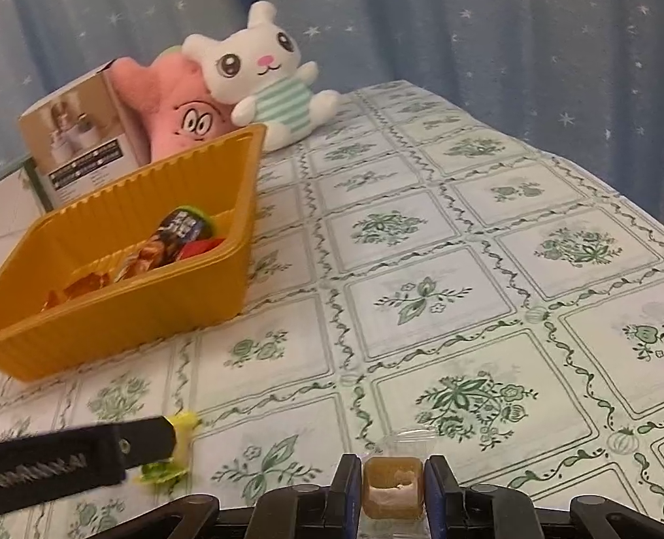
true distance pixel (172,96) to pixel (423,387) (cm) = 49.2
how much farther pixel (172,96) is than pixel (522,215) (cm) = 24.0
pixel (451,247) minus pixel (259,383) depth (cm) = 5.3
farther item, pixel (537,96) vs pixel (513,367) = pixel (537,96)
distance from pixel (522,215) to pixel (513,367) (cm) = 14.0
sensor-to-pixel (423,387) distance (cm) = 21.8
